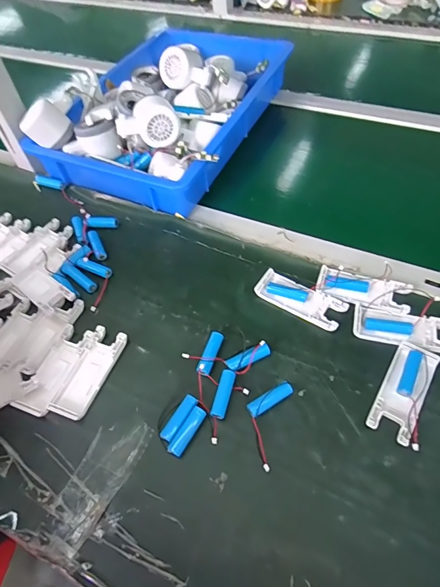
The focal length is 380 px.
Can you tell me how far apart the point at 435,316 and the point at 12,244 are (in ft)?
1.842

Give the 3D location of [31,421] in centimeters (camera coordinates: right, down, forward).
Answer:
(-19.8, 13.5, 40.1)

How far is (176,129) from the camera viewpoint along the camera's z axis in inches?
20.81

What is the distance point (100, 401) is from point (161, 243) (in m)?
0.225

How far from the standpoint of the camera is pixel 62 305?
477 millimetres

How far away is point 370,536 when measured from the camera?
320 millimetres

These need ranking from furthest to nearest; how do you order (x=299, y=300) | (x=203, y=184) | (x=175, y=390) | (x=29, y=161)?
(x=29, y=161)
(x=203, y=184)
(x=299, y=300)
(x=175, y=390)

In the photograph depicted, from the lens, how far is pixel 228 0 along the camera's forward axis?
0.929m

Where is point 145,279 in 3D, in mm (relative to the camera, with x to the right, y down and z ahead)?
(-97, -18, 497)

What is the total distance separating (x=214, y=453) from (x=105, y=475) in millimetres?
107

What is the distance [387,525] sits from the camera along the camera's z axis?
32.4 centimetres

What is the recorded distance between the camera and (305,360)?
42.0 cm

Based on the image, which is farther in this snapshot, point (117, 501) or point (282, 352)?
point (282, 352)

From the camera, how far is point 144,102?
0.512 meters

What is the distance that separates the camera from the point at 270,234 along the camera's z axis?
51.9 cm

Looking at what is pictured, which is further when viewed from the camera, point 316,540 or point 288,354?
point 288,354

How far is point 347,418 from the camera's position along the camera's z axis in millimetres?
379

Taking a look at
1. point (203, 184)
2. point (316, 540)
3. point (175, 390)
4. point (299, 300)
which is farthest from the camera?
point (203, 184)

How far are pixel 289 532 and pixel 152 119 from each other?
49.2cm

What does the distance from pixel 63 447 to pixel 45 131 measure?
42.3 cm

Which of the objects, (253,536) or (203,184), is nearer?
(253,536)

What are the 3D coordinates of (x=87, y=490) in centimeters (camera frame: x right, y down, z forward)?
(-12.6, 18.6, 35.9)

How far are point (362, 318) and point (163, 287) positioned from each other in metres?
0.243
